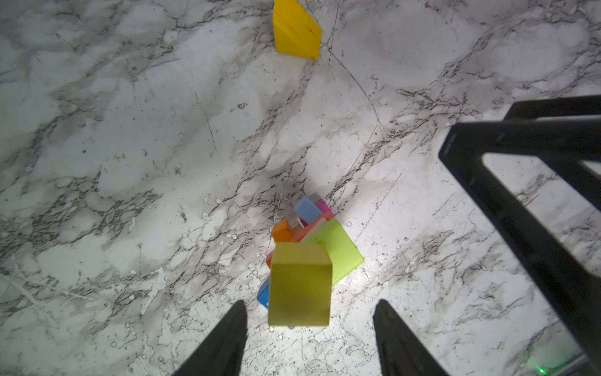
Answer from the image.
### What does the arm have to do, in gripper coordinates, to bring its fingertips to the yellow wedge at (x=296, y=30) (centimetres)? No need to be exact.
1 cm left / 12 cm up / 16 cm forward

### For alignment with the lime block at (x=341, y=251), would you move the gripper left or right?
right

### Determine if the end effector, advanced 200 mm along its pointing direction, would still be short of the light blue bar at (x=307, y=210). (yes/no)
no

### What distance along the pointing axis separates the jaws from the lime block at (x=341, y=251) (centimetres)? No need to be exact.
4 cm

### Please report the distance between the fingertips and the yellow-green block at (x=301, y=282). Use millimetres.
14 mm

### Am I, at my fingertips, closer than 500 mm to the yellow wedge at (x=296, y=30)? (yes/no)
yes

